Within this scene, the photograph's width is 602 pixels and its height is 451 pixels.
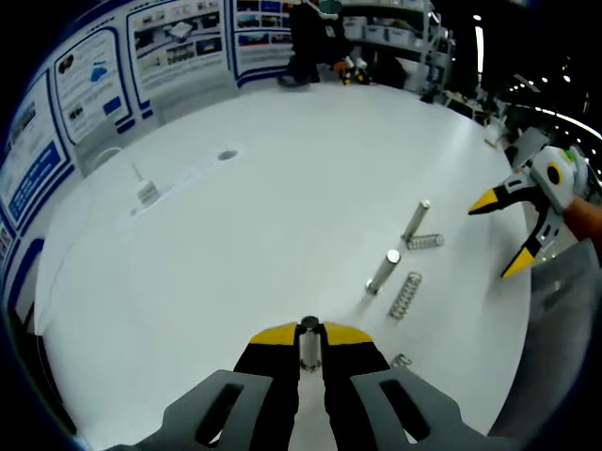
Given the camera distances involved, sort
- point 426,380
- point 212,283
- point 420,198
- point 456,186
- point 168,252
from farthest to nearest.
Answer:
point 456,186 → point 420,198 → point 168,252 → point 212,283 → point 426,380

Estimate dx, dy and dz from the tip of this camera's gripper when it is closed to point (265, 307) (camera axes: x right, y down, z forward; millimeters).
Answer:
(-39, 13, 56)

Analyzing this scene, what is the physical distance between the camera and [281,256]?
20.7 centimetres

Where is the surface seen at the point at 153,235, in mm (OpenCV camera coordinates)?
(-213, 8, 224)

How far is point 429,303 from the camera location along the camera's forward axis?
167 millimetres

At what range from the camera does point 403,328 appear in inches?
6.06

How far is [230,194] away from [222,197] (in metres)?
0.013

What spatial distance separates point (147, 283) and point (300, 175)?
10.45 inches

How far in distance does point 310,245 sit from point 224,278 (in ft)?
0.324

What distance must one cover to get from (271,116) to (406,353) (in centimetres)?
59.7

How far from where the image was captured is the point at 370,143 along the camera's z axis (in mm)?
388

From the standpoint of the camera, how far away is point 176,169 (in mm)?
333

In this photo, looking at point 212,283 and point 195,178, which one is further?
point 195,178

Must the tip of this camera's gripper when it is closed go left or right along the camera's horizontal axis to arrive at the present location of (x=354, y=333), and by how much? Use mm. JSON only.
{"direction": "right", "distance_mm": 20}

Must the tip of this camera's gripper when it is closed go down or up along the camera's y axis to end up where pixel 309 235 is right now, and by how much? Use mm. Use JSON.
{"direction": "up", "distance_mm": 52}

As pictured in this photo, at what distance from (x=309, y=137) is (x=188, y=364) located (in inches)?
17.05

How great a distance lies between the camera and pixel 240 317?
164mm

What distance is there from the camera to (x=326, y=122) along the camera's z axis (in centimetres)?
46.3

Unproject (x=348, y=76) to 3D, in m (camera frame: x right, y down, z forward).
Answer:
(0.283, -0.986, 0.980)

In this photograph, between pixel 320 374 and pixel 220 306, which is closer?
pixel 320 374

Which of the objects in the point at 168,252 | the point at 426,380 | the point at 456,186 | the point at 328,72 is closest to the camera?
the point at 426,380

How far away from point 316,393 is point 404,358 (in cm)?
7.8

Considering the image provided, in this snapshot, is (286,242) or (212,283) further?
(286,242)

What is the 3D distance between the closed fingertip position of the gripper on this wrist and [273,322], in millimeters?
61

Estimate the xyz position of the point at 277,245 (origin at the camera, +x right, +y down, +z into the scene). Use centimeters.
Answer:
(-3.0, 1.7, 21.6)

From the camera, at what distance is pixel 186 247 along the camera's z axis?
0.213 meters

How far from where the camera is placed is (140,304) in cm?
15.9
